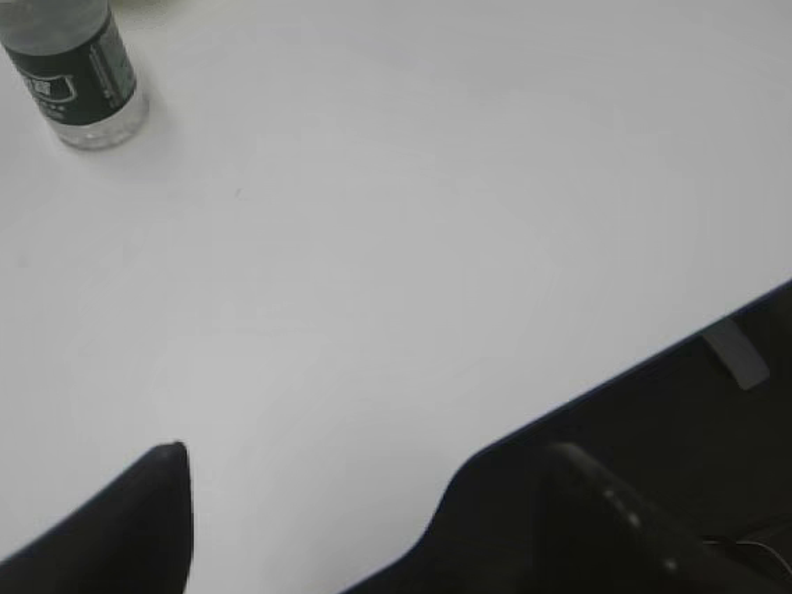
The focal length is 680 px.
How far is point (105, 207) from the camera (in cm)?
39.1
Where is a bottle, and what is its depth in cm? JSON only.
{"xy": [64, 48], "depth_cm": 34.2}
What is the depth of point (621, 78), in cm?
42.9
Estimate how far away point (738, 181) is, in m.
0.39
